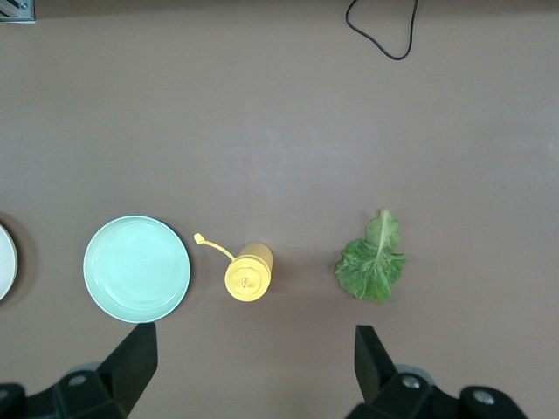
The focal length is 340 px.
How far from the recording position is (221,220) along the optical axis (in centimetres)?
63.1

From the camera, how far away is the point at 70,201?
0.638m

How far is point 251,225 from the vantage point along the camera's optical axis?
63.0 centimetres

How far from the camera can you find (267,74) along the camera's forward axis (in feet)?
2.026

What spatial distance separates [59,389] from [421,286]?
0.625 metres

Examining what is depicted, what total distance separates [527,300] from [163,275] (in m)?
0.679

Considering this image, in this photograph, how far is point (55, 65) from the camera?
62.8 centimetres

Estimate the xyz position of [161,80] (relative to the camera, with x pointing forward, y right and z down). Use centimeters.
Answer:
(62.4, -22.4, -24.2)

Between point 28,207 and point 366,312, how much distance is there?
0.674 m

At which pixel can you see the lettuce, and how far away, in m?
[372,262], 0.606 m

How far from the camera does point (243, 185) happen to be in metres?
0.627

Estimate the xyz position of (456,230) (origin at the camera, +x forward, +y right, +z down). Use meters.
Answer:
(0.620, 0.322, 0.035)

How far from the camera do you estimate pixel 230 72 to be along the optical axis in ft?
2.032

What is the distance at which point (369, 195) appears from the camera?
62.2 centimetres

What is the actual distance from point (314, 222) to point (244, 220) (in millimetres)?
130

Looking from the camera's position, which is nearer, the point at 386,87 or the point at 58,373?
the point at 386,87
